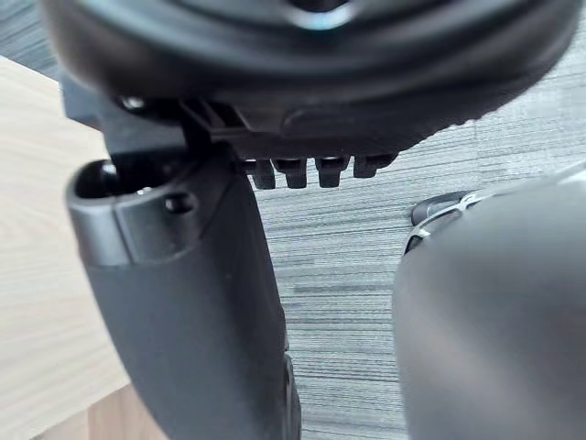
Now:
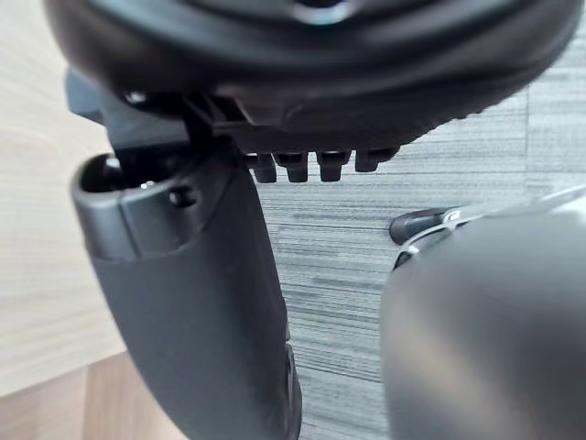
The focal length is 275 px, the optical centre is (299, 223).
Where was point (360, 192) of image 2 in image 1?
[326, 199]
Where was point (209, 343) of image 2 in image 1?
on the gripper
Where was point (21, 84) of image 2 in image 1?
out of view
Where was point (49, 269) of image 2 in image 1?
[14, 334]
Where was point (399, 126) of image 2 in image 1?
on the gripper
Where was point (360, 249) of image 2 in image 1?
[334, 254]
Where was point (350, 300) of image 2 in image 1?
[331, 305]
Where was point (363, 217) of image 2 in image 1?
[332, 223]
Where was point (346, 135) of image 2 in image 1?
on the gripper
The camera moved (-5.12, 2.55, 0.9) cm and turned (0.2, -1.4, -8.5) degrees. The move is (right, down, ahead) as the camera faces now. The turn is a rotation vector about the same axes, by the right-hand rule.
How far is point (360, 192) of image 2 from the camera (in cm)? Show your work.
Match in image 1: (326, 199)
Lens distortion: small
Corrected for the turn = (326, 199) rotated by (-0.2, 1.4, 8.5) degrees = (336, 205)
Parallax in x = 336 - 360 = -24 px
Pixels from centre = 336 - 299 = 37 px
Depth = (focal length * move right - pixels from centre * move ahead) / parallax = (275 * (-5.12) - 37 * 0.9) / (-24) = (-1408 - 33.3) / (-24) = -1441.3 / (-24) = 60.1 cm
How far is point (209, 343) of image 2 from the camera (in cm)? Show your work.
Match in image 1: it moves with the camera, so can't triangulate
Depth by eye ≈ 6.1 cm
